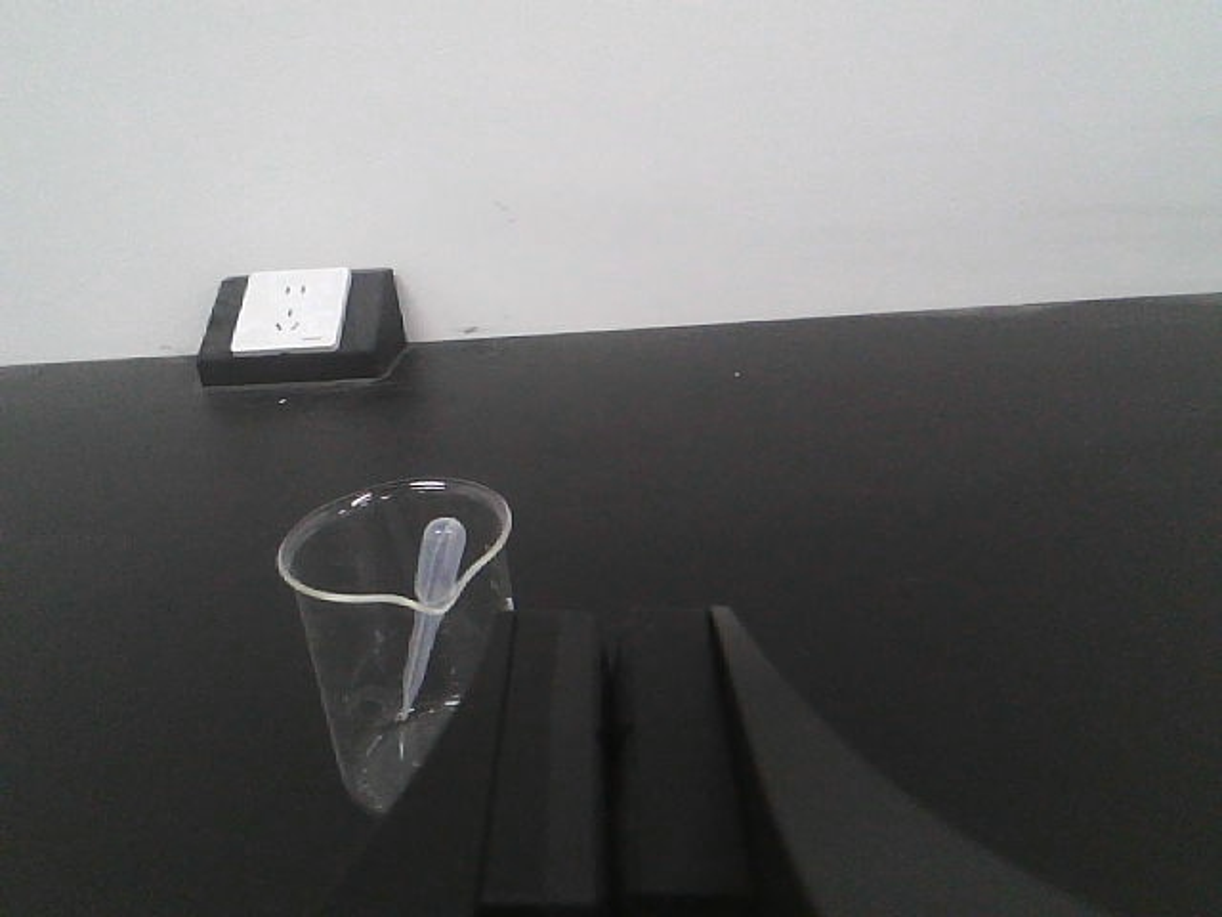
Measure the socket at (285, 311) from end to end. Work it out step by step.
Physical size ≈ 8.7 cm
Opposite edges: (240, 313), (345, 309)
Size in the image = sqrt((345 - 240)^2 + (313 - 309)^2) = 105 px
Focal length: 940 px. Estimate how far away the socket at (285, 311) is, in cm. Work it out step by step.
Depth = focal length * physical size / size in the image = 940 * 8.7 / 105 = 77.9 cm
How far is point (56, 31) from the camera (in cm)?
74.4
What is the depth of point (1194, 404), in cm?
58.4
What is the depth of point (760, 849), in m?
0.077
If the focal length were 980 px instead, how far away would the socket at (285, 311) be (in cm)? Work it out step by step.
Depth = focal length * physical size / size in the image = 980 * 8.7 / 105 = 81.2 cm
